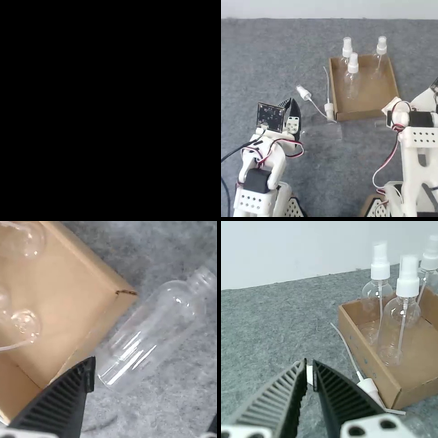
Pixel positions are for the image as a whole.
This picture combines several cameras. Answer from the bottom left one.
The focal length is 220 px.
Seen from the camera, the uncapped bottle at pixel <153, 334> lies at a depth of 19.7 centimetres.
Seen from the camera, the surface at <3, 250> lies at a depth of 23.8 centimetres.
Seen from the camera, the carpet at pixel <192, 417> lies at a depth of 19.5 centimetres.
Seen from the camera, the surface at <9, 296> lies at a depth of 24.9 centimetres.
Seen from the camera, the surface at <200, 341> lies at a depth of 18.2 centimetres.
